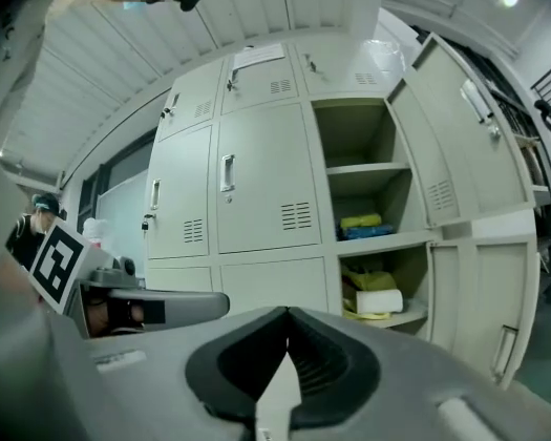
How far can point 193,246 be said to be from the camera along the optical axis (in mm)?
421

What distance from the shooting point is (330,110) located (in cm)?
43.9

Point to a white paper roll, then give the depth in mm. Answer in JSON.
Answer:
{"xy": [376, 300], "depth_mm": 362}

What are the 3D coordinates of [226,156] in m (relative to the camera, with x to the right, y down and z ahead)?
(-0.144, -0.185, 0.439)

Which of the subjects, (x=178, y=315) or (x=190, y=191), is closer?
(x=178, y=315)

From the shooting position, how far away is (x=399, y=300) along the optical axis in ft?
1.093

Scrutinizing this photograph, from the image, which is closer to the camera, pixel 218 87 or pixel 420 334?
pixel 420 334

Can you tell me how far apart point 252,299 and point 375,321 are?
1.136 ft

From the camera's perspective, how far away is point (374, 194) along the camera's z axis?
2.246 feet

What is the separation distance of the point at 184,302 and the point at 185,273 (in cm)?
36.5

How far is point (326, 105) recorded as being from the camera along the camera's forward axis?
1.375ft

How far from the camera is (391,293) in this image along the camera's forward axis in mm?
357

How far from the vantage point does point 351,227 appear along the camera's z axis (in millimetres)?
594

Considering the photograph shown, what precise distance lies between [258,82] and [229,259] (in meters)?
0.603

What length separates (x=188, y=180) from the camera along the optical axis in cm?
46.0

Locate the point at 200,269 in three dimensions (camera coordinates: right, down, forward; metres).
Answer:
(-0.206, 0.132, 0.405)

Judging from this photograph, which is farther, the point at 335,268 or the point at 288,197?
the point at 288,197

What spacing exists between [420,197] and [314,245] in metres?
0.303
